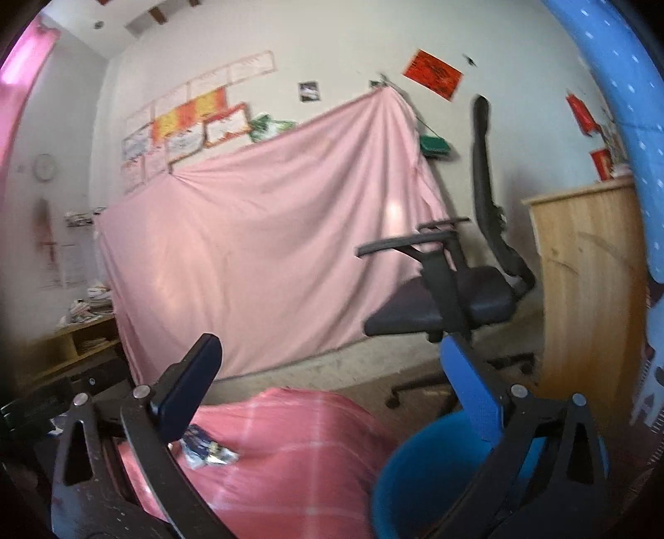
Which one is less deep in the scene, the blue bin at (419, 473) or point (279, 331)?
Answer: the blue bin at (419, 473)
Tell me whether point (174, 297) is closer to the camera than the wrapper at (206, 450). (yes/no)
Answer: no
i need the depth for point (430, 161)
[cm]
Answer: about 114.1 centimetres
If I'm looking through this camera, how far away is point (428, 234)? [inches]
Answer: about 19.7 inches
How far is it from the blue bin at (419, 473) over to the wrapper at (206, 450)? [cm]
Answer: about 28.4 centimetres
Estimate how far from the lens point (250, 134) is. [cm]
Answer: about 115.7 centimetres
